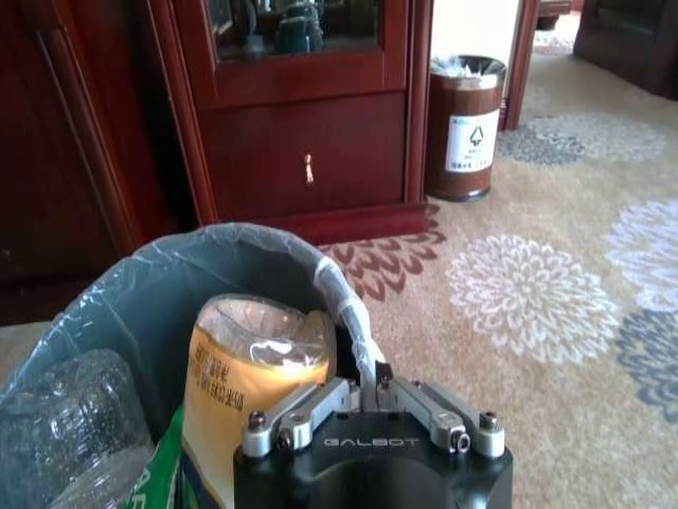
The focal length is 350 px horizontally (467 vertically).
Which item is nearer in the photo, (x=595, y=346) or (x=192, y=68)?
(x=595, y=346)

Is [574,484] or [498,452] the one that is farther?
[574,484]

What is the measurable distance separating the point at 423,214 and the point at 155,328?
735 millimetres

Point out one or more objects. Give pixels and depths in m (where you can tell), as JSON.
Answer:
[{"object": "grey-white liner", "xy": [159, 279], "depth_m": 0.242}, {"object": "clear crumpled bottle", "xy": [64, 408]}]

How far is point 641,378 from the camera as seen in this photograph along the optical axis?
0.575 metres

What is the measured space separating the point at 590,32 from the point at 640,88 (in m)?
0.522

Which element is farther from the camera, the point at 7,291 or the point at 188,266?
the point at 7,291

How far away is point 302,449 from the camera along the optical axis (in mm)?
115

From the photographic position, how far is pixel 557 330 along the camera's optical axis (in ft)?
2.151

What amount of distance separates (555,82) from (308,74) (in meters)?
1.592

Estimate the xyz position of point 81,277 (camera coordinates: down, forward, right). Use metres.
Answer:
(0.026, 0.733, -0.562)

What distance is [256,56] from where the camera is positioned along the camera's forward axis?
0.716m

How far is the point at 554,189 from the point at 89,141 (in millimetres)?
1161

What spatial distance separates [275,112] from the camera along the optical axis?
762 mm

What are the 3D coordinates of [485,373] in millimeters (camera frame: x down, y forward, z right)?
(148, 599, 249)

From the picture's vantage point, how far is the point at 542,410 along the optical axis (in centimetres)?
54.6

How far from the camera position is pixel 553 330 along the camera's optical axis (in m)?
0.656

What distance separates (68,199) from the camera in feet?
2.162
